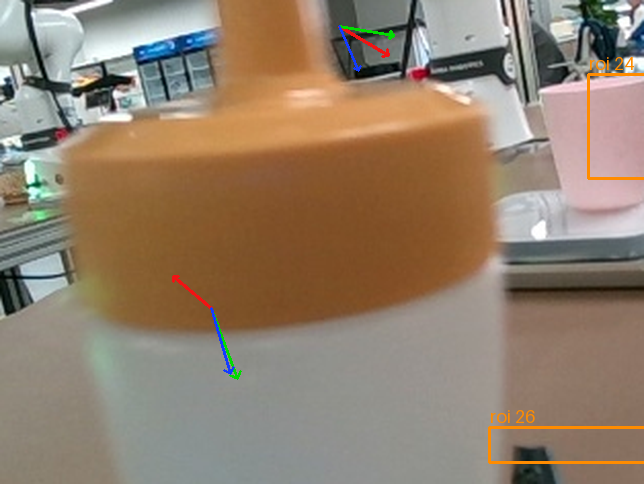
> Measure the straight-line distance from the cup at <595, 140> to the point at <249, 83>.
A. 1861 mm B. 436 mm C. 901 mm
B
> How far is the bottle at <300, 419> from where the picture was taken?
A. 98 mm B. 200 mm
A
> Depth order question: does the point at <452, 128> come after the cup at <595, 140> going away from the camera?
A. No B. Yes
A
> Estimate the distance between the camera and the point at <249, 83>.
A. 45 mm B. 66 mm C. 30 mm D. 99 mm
D
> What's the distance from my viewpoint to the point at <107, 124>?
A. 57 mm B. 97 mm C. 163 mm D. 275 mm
B
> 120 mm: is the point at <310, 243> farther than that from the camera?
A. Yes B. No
B
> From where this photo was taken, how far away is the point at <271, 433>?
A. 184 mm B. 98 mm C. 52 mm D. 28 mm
B
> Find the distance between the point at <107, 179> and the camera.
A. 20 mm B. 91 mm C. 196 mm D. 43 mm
B
